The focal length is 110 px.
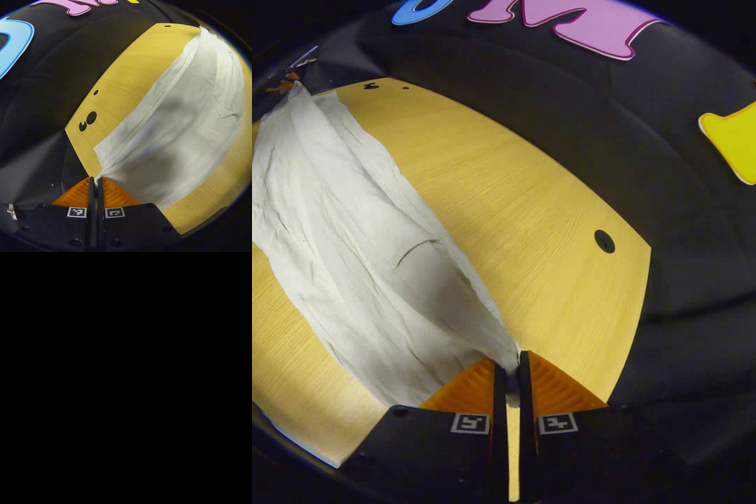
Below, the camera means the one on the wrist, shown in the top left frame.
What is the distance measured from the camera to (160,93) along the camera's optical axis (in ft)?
0.865

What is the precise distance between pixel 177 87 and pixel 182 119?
9.9 centimetres

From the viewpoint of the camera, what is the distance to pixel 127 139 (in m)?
0.270

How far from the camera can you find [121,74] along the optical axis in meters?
0.408

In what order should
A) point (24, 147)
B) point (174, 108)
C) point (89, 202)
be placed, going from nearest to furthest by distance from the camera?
point (89, 202), point (174, 108), point (24, 147)

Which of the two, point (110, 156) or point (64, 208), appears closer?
point (64, 208)

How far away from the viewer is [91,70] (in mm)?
388

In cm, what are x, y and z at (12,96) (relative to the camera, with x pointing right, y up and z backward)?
(-30.6, 10.1, -18.2)

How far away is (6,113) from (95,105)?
1.058ft

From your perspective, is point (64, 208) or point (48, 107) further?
point (48, 107)

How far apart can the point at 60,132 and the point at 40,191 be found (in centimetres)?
34.6

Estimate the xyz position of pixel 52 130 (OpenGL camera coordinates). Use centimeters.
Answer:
(-31.9, -2.5, -41.0)

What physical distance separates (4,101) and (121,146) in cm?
36.2

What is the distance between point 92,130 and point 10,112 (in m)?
0.285

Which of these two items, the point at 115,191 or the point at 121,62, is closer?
the point at 115,191

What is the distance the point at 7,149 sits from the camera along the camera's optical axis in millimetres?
228

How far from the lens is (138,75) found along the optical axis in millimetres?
353

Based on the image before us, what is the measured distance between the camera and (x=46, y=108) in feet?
1.049

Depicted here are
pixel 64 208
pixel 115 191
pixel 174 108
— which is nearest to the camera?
pixel 64 208

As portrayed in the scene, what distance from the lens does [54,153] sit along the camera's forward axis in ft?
1.367

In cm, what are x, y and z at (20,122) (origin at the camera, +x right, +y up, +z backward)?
(-34.1, 1.5, -24.6)

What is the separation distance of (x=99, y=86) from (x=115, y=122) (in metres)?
0.241

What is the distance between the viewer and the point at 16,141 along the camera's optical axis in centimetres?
25.9
